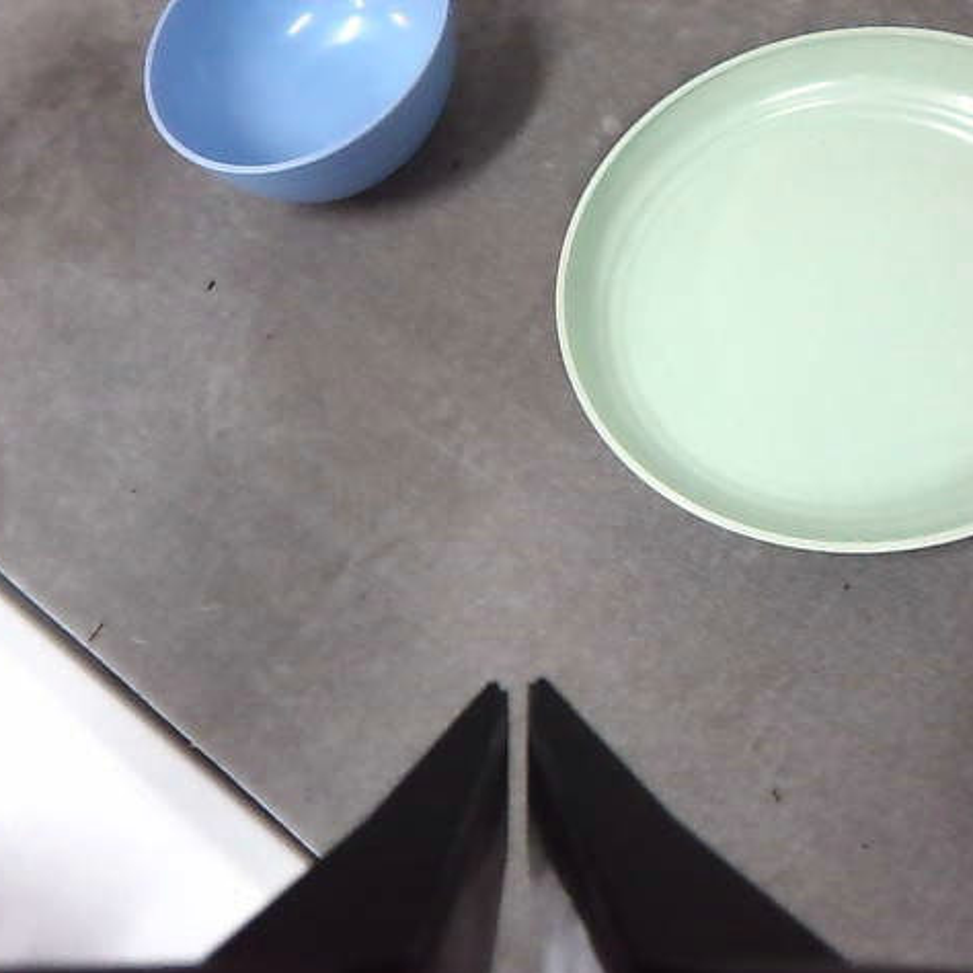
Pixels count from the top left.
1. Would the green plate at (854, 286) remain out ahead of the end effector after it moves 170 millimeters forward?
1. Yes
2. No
1.
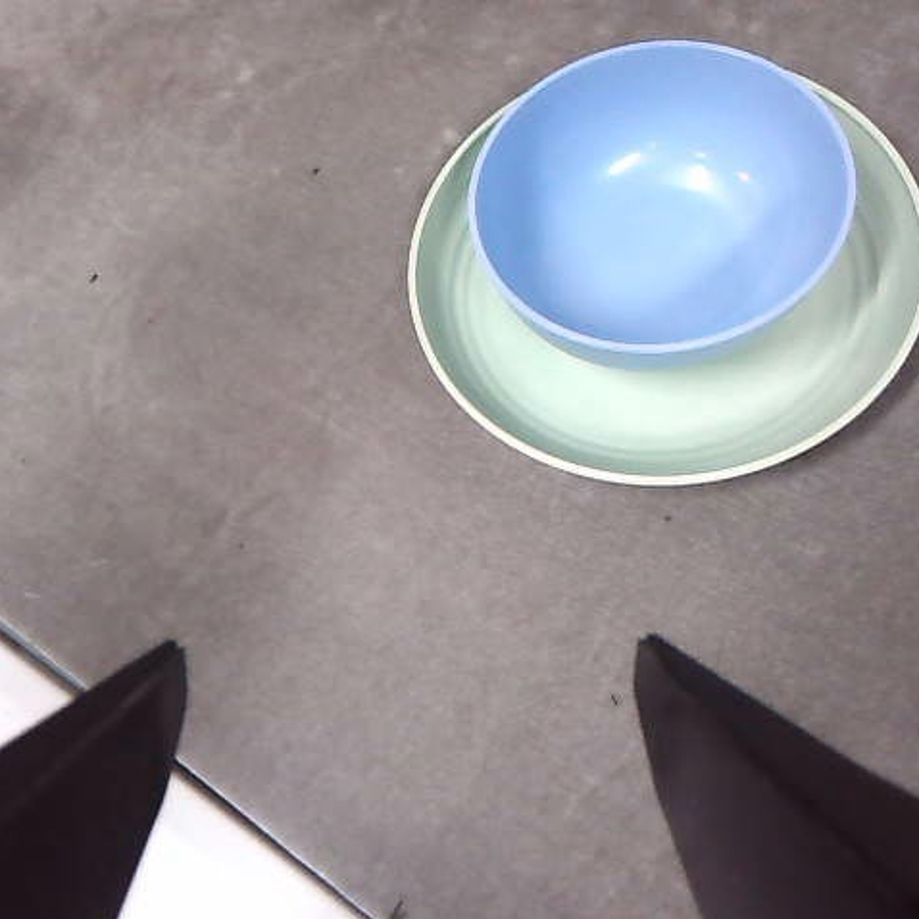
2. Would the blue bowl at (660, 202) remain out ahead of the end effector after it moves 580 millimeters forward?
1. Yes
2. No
2.
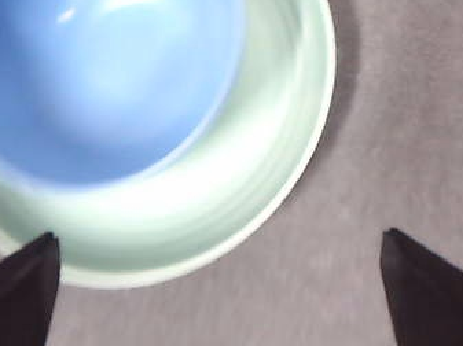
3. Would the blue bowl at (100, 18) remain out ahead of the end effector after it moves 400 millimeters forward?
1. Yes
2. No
2.
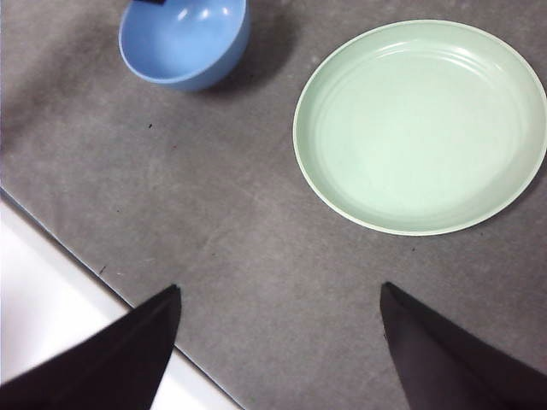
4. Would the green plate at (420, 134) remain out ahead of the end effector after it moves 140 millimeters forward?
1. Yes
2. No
1.
